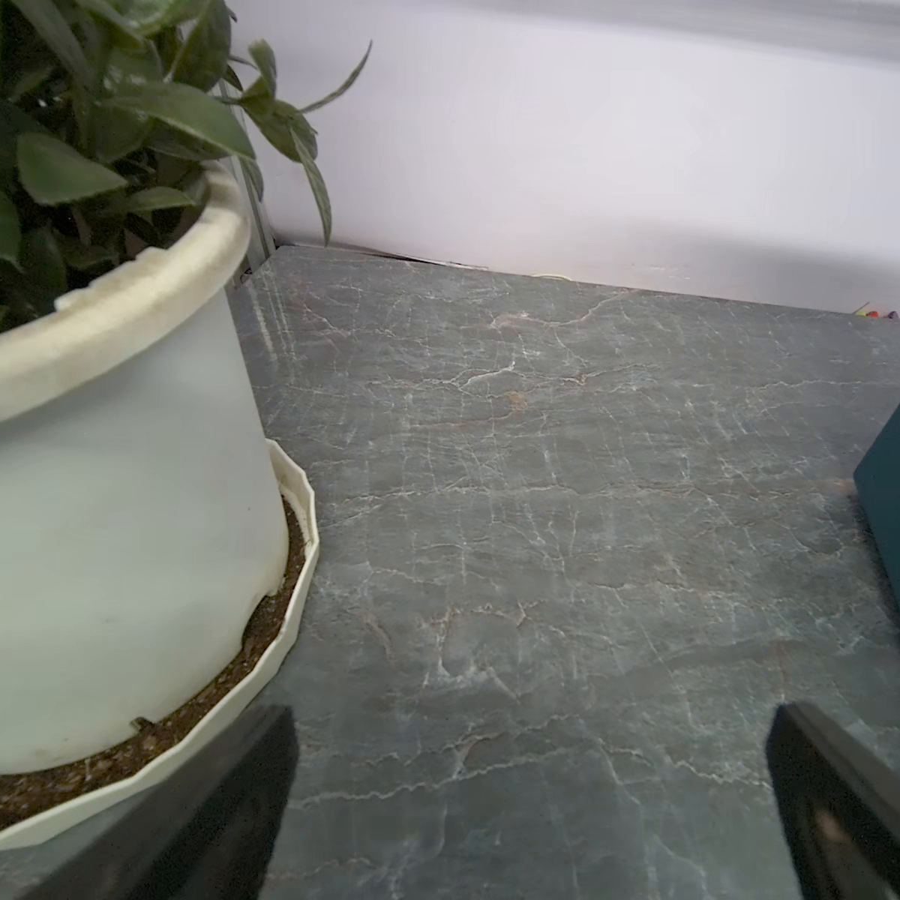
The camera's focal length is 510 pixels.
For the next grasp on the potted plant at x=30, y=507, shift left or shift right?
Relative to the end effector, the potted plant at x=30, y=507 falls on the left.

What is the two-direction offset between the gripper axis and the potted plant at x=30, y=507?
To line the gripper up with the potted plant at x=30, y=507 in its own frame, it should move 0.108 m left and 0.026 m up.

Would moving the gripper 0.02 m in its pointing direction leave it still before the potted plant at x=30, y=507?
yes

